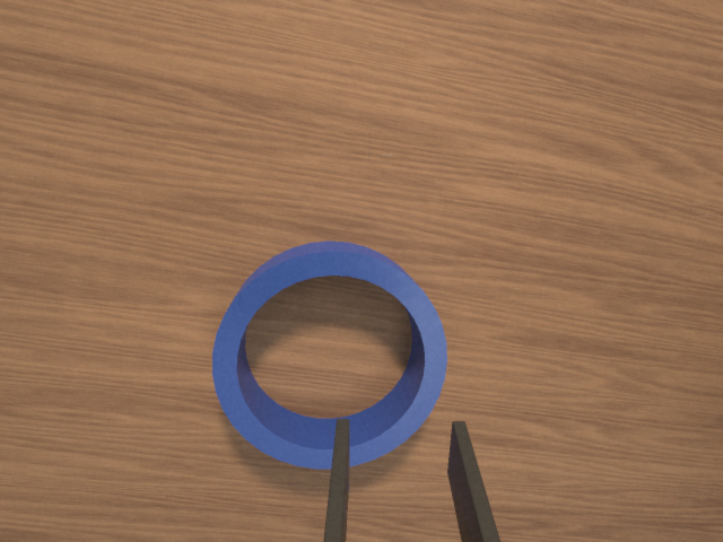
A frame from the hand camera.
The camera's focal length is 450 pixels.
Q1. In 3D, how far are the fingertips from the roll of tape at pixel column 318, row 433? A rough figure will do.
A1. roughly 0.08 m

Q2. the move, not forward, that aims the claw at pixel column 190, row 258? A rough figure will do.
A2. left 0.08 m / up 0.03 m

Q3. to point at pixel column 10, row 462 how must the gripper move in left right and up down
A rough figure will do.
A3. left 0.17 m / down 0.05 m

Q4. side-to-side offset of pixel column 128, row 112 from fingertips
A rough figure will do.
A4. left 0.10 m

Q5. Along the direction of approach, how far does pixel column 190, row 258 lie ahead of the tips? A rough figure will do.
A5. roughly 0.07 m

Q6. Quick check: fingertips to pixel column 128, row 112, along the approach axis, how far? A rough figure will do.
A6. roughly 0.08 m

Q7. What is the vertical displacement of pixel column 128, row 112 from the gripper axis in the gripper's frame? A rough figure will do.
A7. up 0.09 m

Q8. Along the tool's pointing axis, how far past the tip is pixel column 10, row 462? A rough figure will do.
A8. roughly 0.05 m

